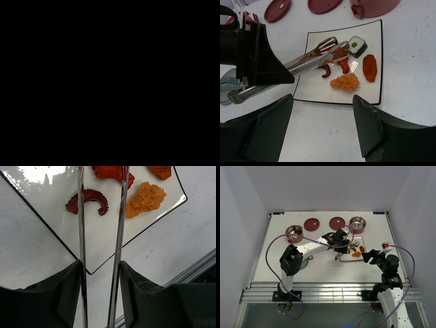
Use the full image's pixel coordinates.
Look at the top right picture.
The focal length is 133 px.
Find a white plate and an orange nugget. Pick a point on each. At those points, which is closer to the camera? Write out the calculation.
White plate: pixel (318, 91), depth: about 33.8 cm
Orange nugget: pixel (345, 81), depth: about 28.2 cm
Compare the depths: 28.2 < 33.8
Closer to the camera: orange nugget
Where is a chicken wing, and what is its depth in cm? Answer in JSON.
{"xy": [369, 67], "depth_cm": 29.0}
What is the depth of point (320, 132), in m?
0.308
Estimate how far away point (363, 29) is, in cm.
36.0
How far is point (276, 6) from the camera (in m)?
0.578
